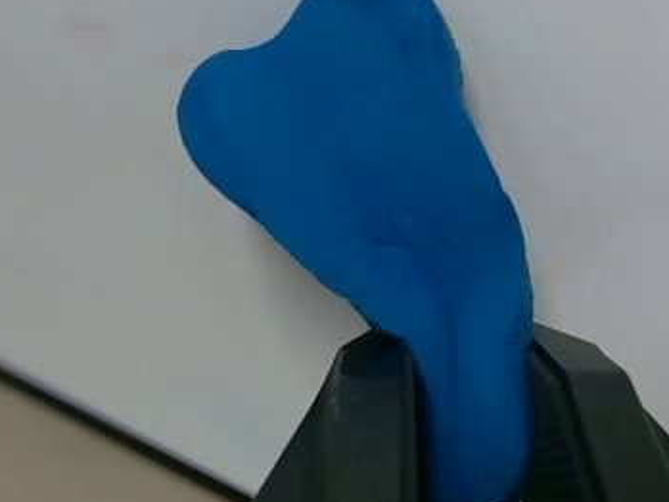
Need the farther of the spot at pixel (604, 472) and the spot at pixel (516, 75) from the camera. spot at pixel (516, 75)
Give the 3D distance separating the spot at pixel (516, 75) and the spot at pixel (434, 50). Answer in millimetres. 15
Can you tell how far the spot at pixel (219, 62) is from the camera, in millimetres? 98
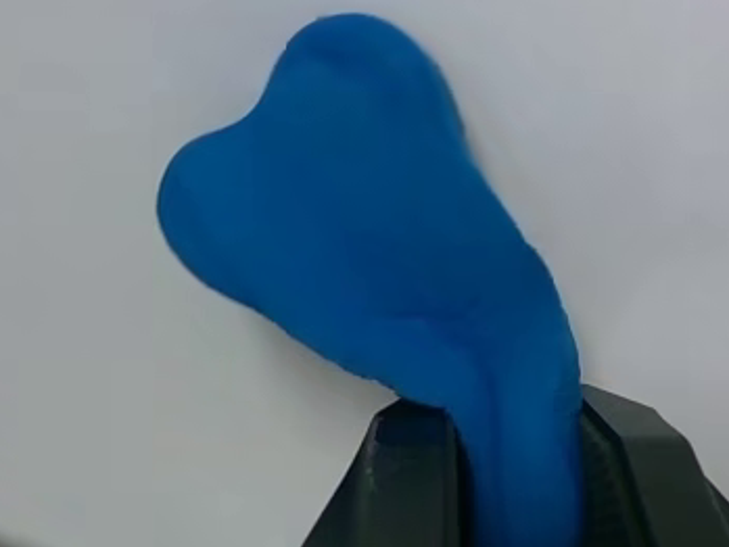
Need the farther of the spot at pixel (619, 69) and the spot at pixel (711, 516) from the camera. spot at pixel (619, 69)
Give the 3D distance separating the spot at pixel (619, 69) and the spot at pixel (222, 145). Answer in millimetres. 46
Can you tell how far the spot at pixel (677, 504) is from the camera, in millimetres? 67
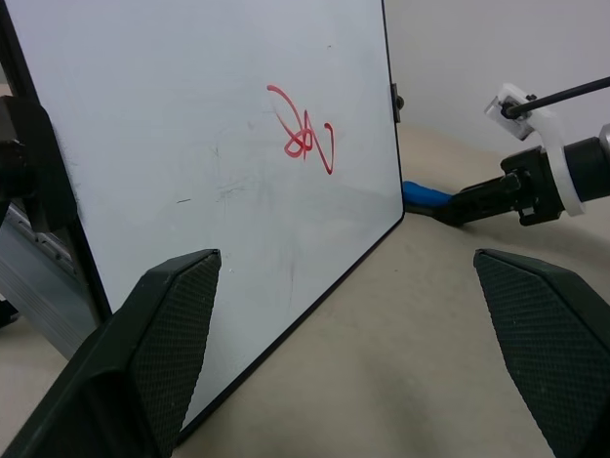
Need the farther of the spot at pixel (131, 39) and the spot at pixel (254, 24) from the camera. spot at pixel (254, 24)
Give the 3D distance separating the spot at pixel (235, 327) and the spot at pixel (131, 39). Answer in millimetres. 117
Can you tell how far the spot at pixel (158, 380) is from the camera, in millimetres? 66
